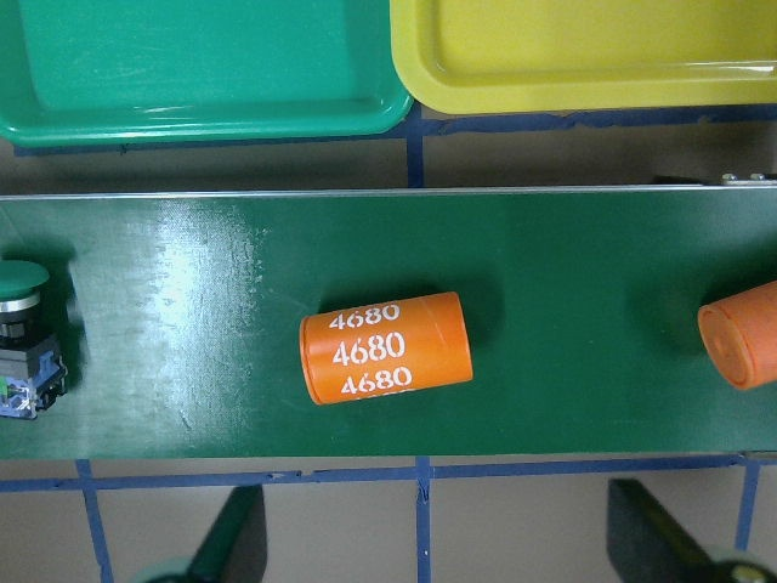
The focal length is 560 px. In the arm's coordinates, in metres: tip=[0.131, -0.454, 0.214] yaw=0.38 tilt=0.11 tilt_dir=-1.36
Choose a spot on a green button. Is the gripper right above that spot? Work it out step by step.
Green button: pixel (20, 276)
Where the gripper would land: (421, 368)
Gap right in the image ≈ -0.202 m
Gap up in the image ≈ 0.043 m
Image right, in the arm's axes = (cos(yaw), sin(yaw)) = (cos(0.38), sin(0.38)) = (0.929, 0.371)
Image up, in the arm's axes = (-sin(yaw), cos(yaw)) = (-0.371, 0.929)
Move = gap right * image right + gap up * image up = -0.202 * (0.929, 0.371) + 0.043 * (-0.371, 0.929) = (-0.204, -0.035) m
Target = tip + move = (0.131, -0.454) + (-0.204, -0.035) = (-0.073, -0.489) m
Distance to move = sqrt((-0.204)^2 + (-0.035)^2) = 0.207 m
Lined up (within 0.02 m)? 0.207 >= 0.02, so no
